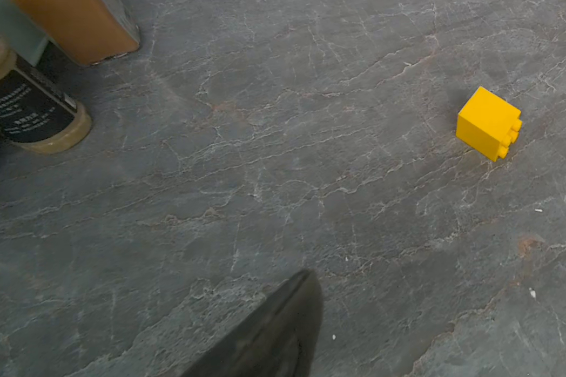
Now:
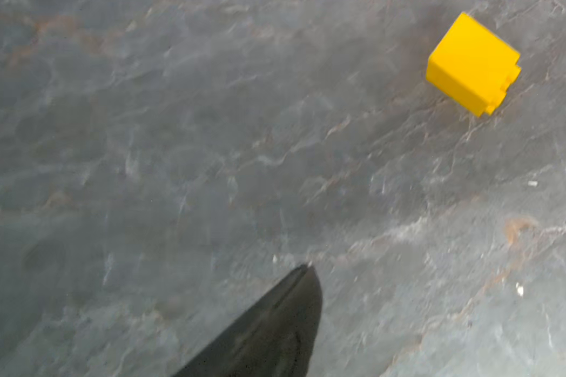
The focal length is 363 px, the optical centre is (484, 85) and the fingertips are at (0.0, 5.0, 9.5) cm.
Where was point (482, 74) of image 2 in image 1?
[495, 121]
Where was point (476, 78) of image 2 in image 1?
[490, 124]
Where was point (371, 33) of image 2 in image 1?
[419, 107]
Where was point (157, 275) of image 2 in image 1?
[266, 267]
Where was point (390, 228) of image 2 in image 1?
[430, 240]
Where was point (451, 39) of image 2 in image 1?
[473, 101]
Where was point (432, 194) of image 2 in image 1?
[461, 216]
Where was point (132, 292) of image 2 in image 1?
[248, 278]
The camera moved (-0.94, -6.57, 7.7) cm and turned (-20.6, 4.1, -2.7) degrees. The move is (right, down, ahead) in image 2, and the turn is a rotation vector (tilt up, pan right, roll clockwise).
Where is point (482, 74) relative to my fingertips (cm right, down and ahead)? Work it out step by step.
Match in image 1: (495, 121)
Lens distortion: small
Without the rotation = (495, 121) rotated by (20.6, -4.1, 2.7) degrees = (470, -12)
Parallax in y = -12 − 74 = -86 px
Pixels from centre = -12 − 85 = -97 px
Depth = (focal length × move down − pixels from centre × move ahead) ÷ parallax = (363 × (-6.57) − (-97) × 7.7) ÷ (-86) = (-2384.91 − (-746.9)) ÷ (-86) = -1638.01 ÷ (-86) = 19.0 cm
Right of the camera = (x − centre x) × depth ÷ focal length = (482 − 484) × 19.0 ÷ 363 = -0.1 cm
Down from the camera = (y − centre y) × depth ÷ focal length = (74 − 85) × 19.0 ÷ 363 = -0.6 cm
From the fingertips = (right, down, depth) − fingertips = (-0.1, -0.6, 19.0) − (0.0, 5.0, 9.5) = (-0.1, -5.6, 9.5) cm
Would the fingertips close on that exact spot? no
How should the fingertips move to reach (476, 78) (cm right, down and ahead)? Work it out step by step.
Match in image 1: (490, 124)
Lens distortion: small
Without the rotation = (490, 124) rotated by (20.6, -4.1, 2.7) degrees = (465, -9)
Parallax in y = -9 − 78 = -87 px
Pixels from centre = -9 − 85 = -94 px
Depth = (focal length × move down − pixels from centre × move ahead) ÷ parallax = (363 × (-6.57) − (-94) × 7.7) ÷ (-87) = (-2384.91 − (-723.8)) ÷ (-87) = -1661.11 ÷ (-87) = 19.1 cm
Right of the camera = (x − centre x) × depth ÷ focal length = (476 − 484) × 19.1 ÷ 363 = -0.4 cm
Down from the camera = (y − centre y) × depth ÷ focal length = (78 − 85) × 19.1 ÷ 363 = -0.4 cm
From the fingertips = (right, down, depth) − fingertips = (-0.4, -0.4, 19.1) − (0.0, 5.0, 9.5) = (-0.4, -5.4, 9.6) cm
Would the fingertips close on that exact spot? no
